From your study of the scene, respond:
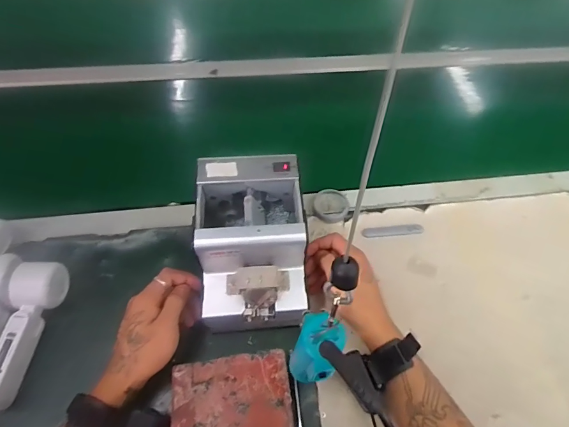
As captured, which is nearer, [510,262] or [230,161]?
[230,161]

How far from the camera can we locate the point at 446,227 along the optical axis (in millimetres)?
578

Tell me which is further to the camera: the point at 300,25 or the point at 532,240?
the point at 300,25

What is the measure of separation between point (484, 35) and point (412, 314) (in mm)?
1579

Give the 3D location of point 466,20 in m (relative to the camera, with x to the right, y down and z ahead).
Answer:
(0.807, -0.851, 1.624)

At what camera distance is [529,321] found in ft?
1.678

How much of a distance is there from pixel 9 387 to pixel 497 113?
153.1 cm

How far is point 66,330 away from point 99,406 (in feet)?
0.513

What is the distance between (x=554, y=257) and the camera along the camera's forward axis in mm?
556

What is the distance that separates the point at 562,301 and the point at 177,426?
1.733 ft

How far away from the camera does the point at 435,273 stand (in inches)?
21.70

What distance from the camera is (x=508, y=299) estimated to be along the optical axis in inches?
20.66

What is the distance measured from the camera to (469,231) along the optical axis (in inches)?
22.48

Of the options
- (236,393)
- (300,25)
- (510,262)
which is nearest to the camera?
(236,393)

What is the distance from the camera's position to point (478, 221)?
1.895ft

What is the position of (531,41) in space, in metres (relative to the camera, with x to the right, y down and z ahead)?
(1.017, -0.706, 1.501)

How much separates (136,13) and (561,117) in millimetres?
1634

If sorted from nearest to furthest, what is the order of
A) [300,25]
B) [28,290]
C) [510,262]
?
[28,290] < [510,262] < [300,25]

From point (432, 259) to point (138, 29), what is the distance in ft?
5.354

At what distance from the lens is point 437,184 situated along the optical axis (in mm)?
635

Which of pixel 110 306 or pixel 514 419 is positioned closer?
pixel 514 419

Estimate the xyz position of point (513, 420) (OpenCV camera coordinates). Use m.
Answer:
(0.281, 0.252, 0.457)

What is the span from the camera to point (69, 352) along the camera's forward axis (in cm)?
53.3
